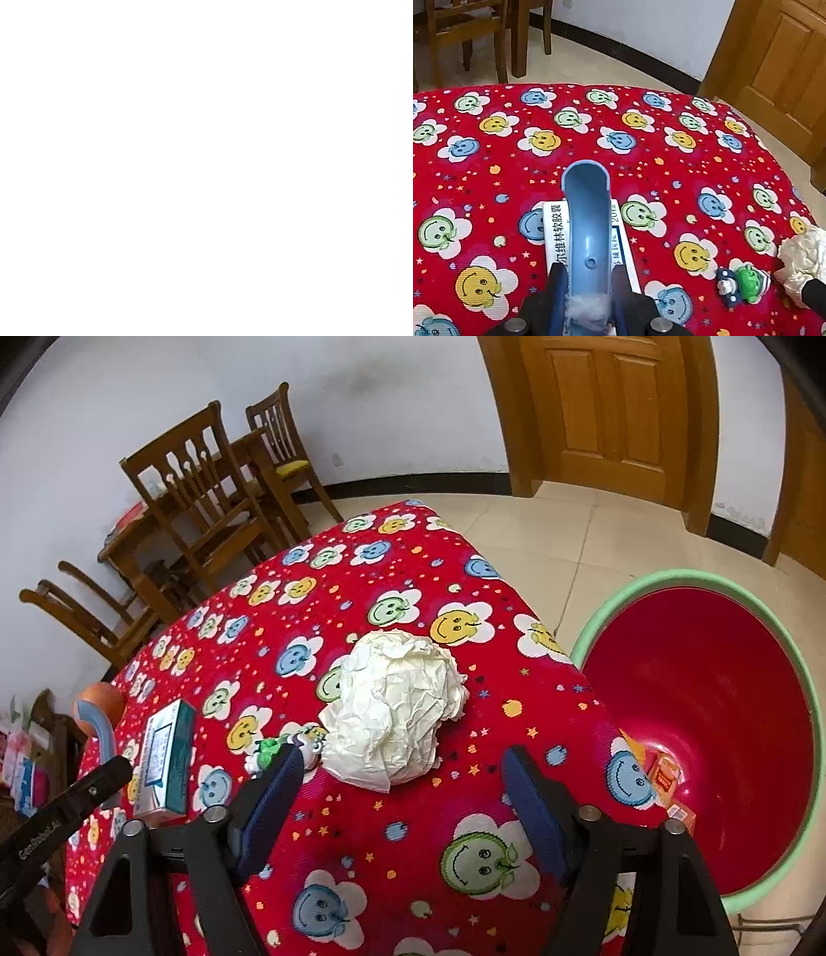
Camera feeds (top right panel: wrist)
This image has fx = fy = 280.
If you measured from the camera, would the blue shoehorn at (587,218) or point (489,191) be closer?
The blue shoehorn at (587,218).

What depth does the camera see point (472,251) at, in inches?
6.1 in.

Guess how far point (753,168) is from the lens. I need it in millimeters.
295 mm.

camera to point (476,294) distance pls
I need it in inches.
5.3 in.

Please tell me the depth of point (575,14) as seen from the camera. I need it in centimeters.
181.2 cm.

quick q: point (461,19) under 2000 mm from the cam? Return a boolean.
True

